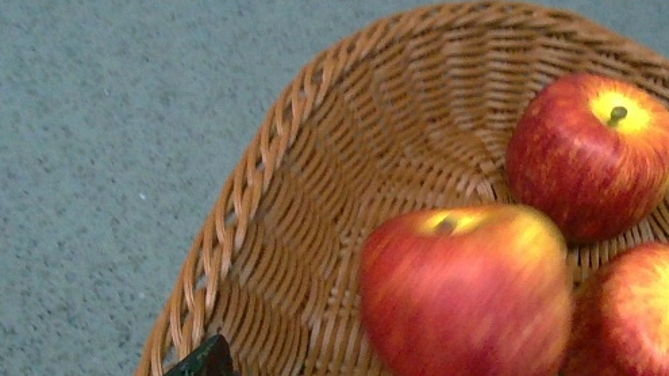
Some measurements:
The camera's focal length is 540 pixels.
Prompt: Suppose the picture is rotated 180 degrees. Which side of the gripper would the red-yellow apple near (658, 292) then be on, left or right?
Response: left

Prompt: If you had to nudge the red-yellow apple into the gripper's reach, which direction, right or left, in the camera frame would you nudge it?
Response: left

